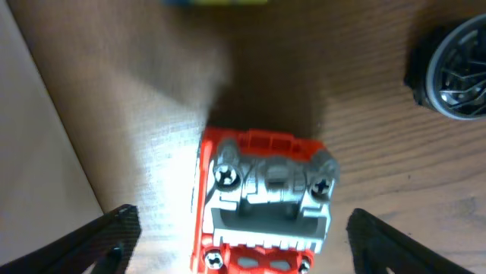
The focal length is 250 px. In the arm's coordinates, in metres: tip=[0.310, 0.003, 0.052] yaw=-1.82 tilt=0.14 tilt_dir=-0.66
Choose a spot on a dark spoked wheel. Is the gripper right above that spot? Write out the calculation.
Dark spoked wheel: at (456, 68)
Where the gripper would land: (239, 217)
Error right in the picture ≈ 0.108 m
Error up in the picture ≈ 0.058 m
Picture right, in the arm's axes = (cos(yaw), sin(yaw)) = (cos(-1.82), sin(-1.82)) = (-0.247, -0.969)
Picture up, in the arm's axes = (-sin(yaw), cos(yaw)) = (0.969, -0.247)
Move = error right · picture right + error up · picture up = 0.108 · (-0.247, -0.969) + 0.058 · (0.969, -0.247) = (0.030, -0.119) m
Goal = tip + move = (0.310, 0.003) + (0.030, -0.119) = (0.340, -0.116) m
Distance to move = √(0.030² + (-0.119)²) = 0.123 m
Lined up (within 0.02 m)? 0.123 ≥ 0.02, so no
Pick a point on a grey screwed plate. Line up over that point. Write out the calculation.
Grey screwed plate: at (261, 189)
Where the gripper would land: (239, 217)
Error right in the picture ≈ 0.008 m
Error up in the picture ≈ 0.011 m
Picture right, in the arm's axes = (cos(yaw), sin(yaw)) = (cos(-1.82), sin(-1.82)) = (-0.247, -0.969)
Picture up, in the arm's axes = (-sin(yaw), cos(yaw)) = (0.969, -0.247)
Move = error right · picture right + error up · picture up = 0.008 · (-0.247, -0.969) + 0.011 · (0.969, -0.247) = (0.009, -0.010) m
Goal = tip + move = (0.310, 0.003) + (0.009, -0.010) = (0.319, -0.007) m
Distance to move = √(0.009² + (-0.010)²) = 0.013 m
Lined up already (within 0.02 m)? 0.013 < 0.02, so yes
